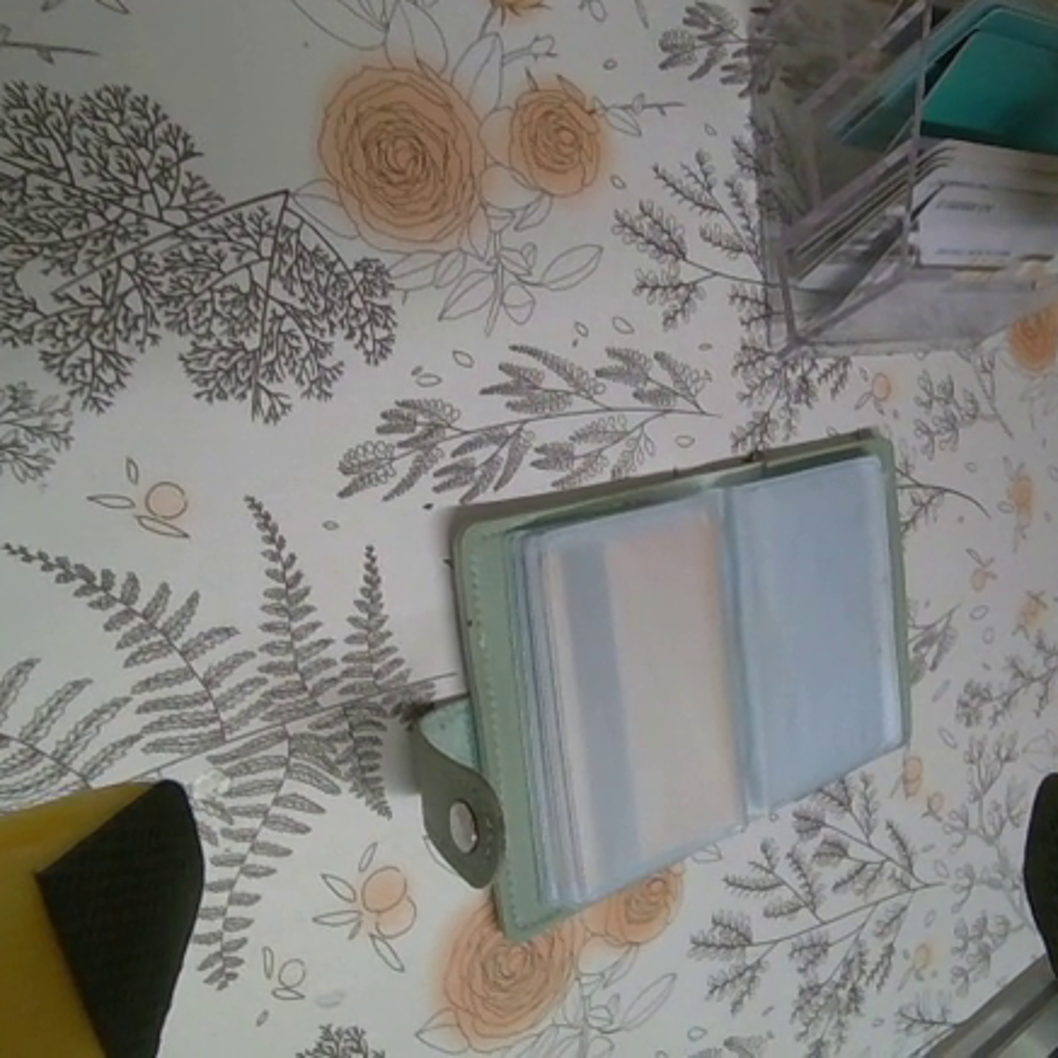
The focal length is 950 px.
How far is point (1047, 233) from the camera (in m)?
0.29
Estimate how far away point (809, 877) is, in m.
0.30
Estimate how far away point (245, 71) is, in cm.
18.9
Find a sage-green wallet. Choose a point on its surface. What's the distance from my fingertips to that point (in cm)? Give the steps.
Where the fingertips would meet: at (612, 823), depth ≈ 9.4 cm
Sage-green wallet: at (683, 671), depth ≈ 25.0 cm
Forward = object depth - fingertip depth = 25.0 - 9.4 = 15.6 cm
Right of the fingertips ≈ 2.2 cm
Down from the fingertips ≈ 1.7 cm
Distance = sqrt(forward^2 + right^2 + down^2) = sqrt(15.6^2 + 2.2^2 + 1.7^2) = 15.8 cm
